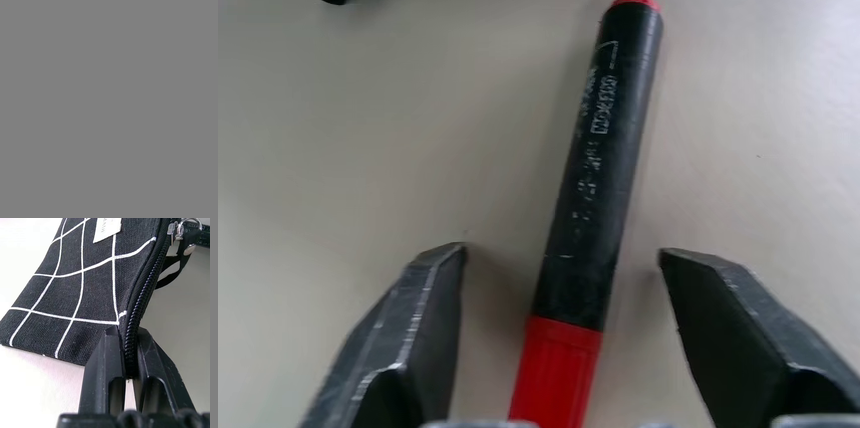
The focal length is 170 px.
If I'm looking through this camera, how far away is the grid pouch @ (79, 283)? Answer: 5.6 in from the camera.
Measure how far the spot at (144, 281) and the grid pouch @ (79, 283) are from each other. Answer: I get 3.0 in.
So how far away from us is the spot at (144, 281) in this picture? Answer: Estimated at 3.1 in.
